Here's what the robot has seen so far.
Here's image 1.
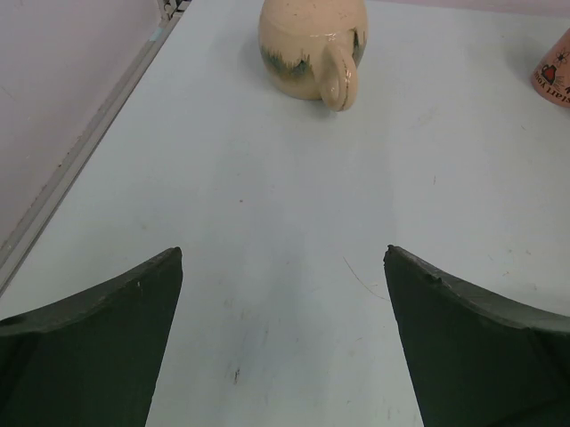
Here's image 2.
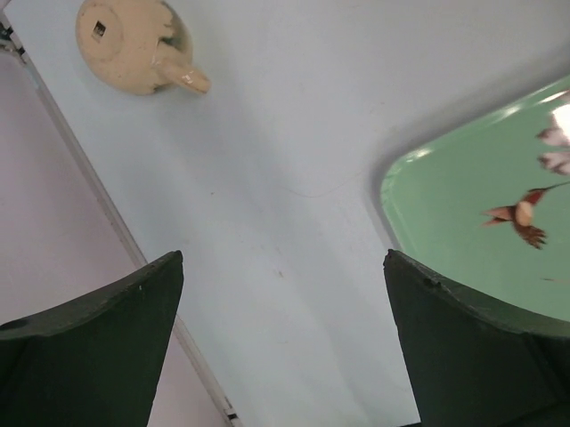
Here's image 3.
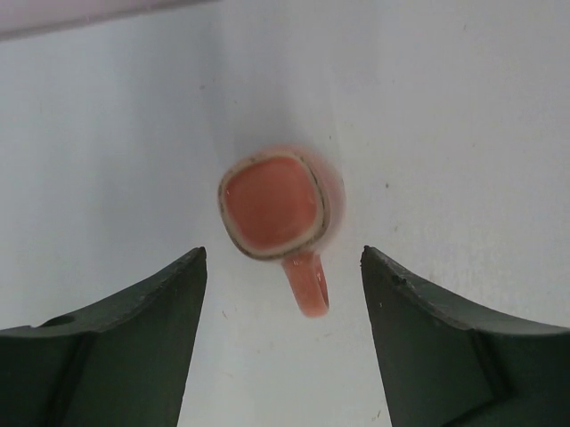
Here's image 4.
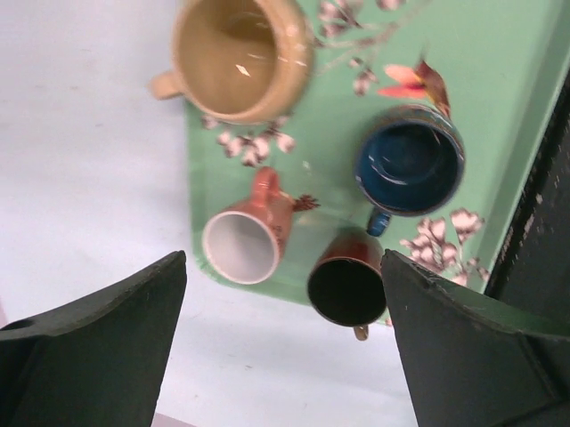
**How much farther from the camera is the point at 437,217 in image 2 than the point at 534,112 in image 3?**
150 millimetres

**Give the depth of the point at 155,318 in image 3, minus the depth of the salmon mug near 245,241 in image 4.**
-233 millimetres

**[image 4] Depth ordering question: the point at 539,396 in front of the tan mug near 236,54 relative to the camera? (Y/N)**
Y

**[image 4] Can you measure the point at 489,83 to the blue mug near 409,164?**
around 86 millimetres

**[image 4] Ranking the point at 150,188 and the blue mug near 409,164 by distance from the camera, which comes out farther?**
the point at 150,188

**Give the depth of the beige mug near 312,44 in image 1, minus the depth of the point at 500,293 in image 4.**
-52 millimetres

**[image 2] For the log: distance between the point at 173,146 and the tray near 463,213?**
around 335 millimetres

